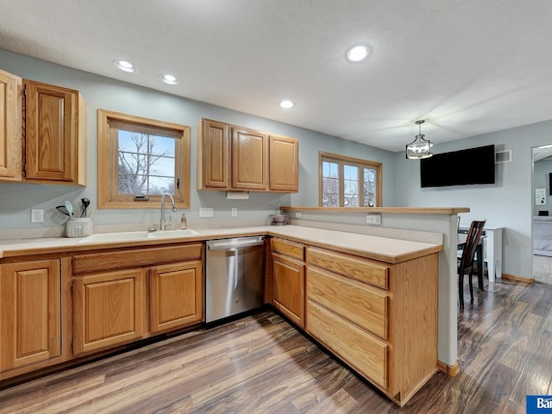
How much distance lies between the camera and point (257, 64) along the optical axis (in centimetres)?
210

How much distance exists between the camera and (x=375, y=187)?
5096 mm

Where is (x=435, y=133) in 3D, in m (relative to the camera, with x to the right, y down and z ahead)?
(2.81, -1.30, 3.91)

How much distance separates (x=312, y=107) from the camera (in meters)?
2.99

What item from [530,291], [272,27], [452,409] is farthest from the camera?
[530,291]

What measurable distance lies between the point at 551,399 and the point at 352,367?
1169 mm

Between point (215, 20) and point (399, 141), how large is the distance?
13.3 ft

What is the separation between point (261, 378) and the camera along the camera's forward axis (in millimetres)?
1618

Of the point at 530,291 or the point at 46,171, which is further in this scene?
the point at 530,291

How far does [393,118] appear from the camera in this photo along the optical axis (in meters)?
3.30

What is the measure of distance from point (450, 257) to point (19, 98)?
333cm

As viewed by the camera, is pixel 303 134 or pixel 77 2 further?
pixel 303 134

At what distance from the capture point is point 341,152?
4.31 m

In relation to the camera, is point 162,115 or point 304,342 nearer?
point 304,342

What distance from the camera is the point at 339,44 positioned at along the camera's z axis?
1796 mm

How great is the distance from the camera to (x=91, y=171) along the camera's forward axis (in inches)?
91.1

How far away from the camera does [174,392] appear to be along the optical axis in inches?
60.6

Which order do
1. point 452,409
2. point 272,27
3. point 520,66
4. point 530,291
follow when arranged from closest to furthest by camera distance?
1. point 452,409
2. point 272,27
3. point 520,66
4. point 530,291

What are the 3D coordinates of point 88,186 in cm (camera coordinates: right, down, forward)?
(-176, -20, 230)

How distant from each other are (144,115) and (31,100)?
0.84m

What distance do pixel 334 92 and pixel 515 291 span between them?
3.60 m

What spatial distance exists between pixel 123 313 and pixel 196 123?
2.07m

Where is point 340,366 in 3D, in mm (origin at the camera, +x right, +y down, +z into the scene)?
(494, 1195, 1722)
